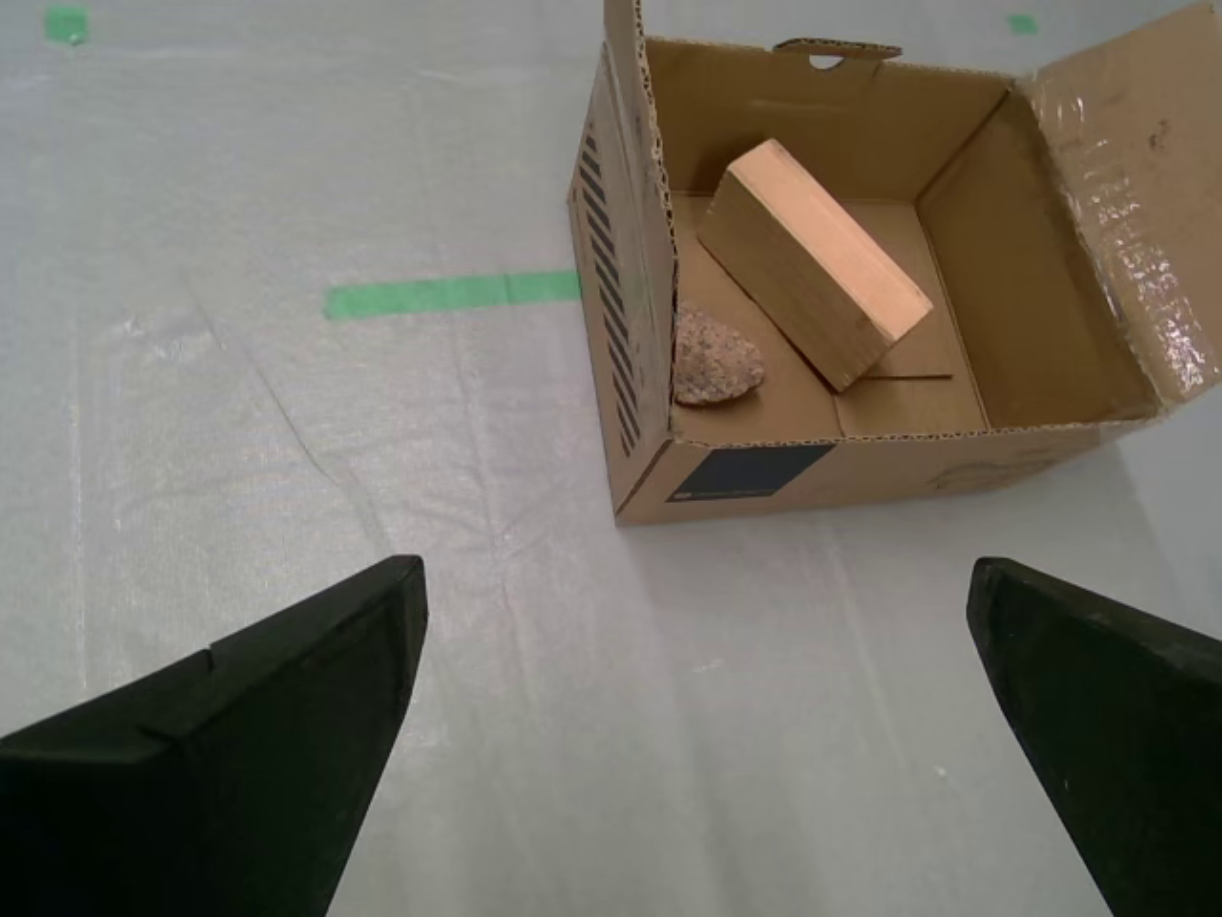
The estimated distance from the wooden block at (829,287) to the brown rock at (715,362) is 7 centimeters.
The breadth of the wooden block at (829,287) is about 7 centimeters.
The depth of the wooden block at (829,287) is 38 centimeters.
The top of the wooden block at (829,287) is 7 centimeters above the tabletop.
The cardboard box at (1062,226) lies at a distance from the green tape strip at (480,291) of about 30 centimeters.
